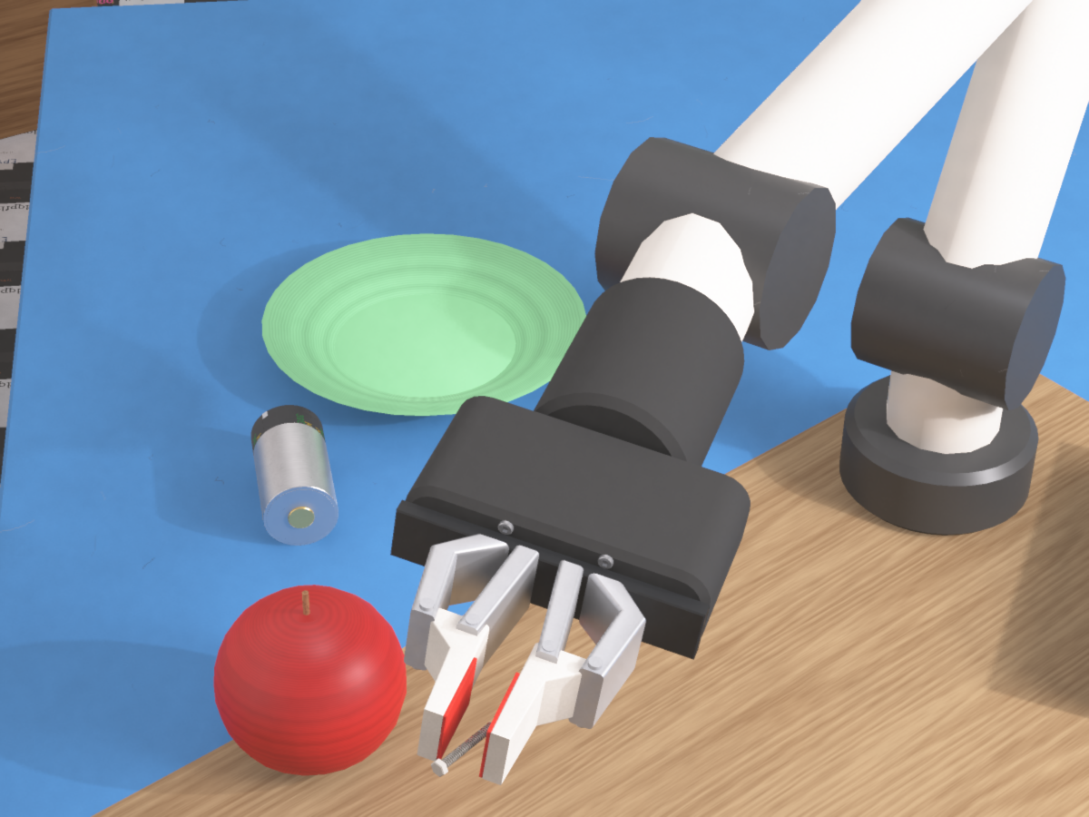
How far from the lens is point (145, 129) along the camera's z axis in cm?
129.0

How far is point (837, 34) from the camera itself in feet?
2.938

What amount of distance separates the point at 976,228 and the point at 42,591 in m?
0.426

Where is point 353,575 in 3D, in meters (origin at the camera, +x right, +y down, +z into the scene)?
(-0.083, 0.072, 0.978)

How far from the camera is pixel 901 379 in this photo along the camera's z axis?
99.1 cm

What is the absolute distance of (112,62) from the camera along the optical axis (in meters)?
1.355

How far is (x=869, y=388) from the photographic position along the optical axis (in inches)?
40.75

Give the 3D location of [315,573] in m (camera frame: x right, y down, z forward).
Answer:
(-0.099, 0.071, 0.978)

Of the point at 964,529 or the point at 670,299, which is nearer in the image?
the point at 670,299

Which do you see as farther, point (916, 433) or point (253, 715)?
point (916, 433)

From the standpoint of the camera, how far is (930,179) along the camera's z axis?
1258 mm

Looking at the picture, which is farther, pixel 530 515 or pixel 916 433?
pixel 916 433

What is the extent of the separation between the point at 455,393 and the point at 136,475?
0.512 feet

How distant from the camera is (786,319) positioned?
87.4cm

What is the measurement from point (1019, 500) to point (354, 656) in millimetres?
331

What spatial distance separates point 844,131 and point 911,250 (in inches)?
4.21

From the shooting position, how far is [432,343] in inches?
43.84

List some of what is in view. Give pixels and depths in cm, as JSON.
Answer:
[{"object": "plate", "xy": [422, 323], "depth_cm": 112.8}, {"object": "battery", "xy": [294, 476], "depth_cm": 98.0}]
